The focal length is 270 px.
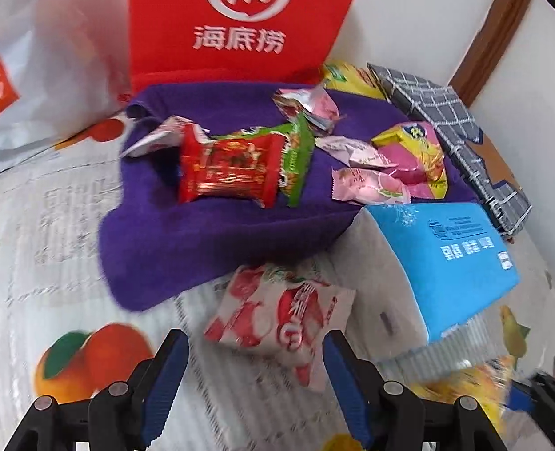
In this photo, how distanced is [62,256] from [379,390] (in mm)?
196

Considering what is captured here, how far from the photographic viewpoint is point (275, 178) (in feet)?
0.645

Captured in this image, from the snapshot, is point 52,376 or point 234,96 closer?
point 52,376

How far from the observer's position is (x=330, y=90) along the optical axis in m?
0.320

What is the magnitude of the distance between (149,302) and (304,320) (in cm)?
8.8

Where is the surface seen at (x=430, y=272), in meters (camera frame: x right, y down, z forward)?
(0.085, 0.023, 0.131)

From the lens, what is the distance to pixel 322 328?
0.463 ft

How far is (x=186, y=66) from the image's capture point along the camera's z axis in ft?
0.801

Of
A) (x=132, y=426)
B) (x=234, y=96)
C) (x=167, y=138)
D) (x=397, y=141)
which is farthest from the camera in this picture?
(x=234, y=96)

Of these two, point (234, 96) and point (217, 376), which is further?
point (234, 96)

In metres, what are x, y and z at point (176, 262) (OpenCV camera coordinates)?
(-0.052, 0.019, 0.134)

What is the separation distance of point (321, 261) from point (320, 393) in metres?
0.089

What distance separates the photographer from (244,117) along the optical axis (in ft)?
0.916

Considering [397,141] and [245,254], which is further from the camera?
[397,141]

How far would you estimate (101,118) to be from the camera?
0.241 metres

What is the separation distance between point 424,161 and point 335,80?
0.583 ft

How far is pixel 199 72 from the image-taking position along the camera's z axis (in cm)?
25.5

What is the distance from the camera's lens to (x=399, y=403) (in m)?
0.061

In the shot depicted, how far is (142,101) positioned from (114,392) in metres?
0.238

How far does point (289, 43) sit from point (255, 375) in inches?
12.42

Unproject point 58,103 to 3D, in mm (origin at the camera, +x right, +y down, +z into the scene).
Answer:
(-198, -126, 175)

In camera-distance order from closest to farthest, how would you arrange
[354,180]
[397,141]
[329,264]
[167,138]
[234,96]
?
[167,138] < [329,264] < [354,180] < [397,141] < [234,96]

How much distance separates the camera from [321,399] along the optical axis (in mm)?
131
